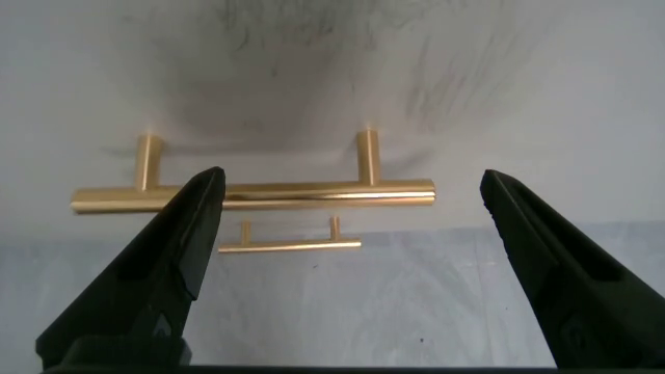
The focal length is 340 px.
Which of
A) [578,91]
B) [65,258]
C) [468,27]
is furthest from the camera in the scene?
[65,258]

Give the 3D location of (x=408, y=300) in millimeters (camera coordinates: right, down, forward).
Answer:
(129, 191, 565)

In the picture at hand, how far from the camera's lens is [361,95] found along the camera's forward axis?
0.492ft

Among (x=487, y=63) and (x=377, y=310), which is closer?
(x=487, y=63)

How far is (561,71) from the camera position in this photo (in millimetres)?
146

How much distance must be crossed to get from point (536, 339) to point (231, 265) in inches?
20.68

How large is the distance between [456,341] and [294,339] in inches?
10.52

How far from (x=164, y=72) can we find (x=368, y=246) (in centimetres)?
49.1

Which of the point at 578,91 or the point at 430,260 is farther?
the point at 430,260

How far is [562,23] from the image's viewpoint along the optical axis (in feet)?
0.392

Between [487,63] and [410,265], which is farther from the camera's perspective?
[410,265]

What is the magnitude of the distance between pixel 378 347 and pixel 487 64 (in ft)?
1.686

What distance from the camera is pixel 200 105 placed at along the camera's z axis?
0.145m

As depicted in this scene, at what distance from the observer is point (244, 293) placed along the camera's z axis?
0.545 meters

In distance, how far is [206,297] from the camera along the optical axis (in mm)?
534

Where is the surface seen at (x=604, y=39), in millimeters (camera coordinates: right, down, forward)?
(105, -57, 130)

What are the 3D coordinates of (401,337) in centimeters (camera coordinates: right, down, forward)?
(11.5, 24.6, 55.3)

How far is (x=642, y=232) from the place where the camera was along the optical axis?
24.48 inches

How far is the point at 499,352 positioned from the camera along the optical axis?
0.562 meters

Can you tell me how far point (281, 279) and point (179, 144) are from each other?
421 millimetres

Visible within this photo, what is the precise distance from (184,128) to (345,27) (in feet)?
0.299

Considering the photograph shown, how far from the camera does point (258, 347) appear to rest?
0.527 metres

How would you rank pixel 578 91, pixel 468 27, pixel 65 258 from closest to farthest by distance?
pixel 468 27, pixel 578 91, pixel 65 258
